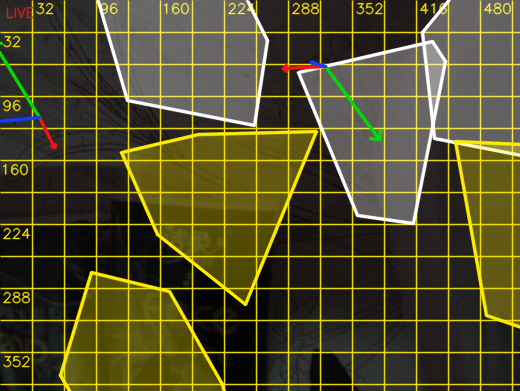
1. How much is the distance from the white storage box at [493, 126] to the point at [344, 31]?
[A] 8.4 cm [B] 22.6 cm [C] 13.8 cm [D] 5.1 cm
D
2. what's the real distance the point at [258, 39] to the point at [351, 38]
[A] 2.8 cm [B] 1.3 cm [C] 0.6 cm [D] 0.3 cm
A
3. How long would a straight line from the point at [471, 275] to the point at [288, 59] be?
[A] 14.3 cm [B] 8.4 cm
B
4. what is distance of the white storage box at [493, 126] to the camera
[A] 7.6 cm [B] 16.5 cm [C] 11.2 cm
C
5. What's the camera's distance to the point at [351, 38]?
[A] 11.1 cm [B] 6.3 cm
A
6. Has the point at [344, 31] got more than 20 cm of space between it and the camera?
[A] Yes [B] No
B
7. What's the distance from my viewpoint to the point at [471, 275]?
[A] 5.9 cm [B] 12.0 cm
B
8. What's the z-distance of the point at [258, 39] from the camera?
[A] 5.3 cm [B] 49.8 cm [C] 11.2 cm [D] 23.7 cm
C
